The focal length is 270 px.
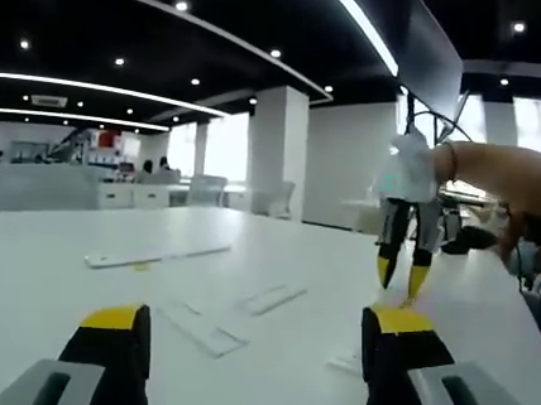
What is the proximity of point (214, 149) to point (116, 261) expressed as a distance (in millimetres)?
5890

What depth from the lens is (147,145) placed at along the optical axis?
5.668m

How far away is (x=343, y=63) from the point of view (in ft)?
12.762

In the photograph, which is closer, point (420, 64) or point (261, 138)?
point (420, 64)

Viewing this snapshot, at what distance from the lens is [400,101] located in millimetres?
4676

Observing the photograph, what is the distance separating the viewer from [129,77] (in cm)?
406.6

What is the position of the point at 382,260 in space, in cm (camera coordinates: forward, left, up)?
(35.3, -16.0, -8.2)

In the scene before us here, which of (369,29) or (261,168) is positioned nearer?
(369,29)

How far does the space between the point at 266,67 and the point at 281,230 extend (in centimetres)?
400.4

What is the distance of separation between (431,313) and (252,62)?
4441 mm

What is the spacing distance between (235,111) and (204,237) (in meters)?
5.658

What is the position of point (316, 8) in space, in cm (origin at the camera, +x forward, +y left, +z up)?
(255.2, -58.9, 230.9)

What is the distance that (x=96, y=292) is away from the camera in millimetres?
299

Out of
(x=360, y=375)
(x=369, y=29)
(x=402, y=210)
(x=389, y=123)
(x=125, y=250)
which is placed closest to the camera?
(x=360, y=375)

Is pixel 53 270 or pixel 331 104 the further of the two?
pixel 331 104

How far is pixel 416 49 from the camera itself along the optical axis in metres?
0.786

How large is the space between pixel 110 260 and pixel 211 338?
30.9cm

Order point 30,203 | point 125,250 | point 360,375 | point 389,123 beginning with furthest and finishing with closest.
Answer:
1. point 389,123
2. point 30,203
3. point 125,250
4. point 360,375

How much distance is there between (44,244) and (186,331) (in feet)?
1.577

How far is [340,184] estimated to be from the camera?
203.56 inches

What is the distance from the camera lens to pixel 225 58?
382.1 cm

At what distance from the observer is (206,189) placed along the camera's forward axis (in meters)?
3.044

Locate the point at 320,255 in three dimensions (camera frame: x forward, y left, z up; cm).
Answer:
(61.1, -11.7, -12.3)
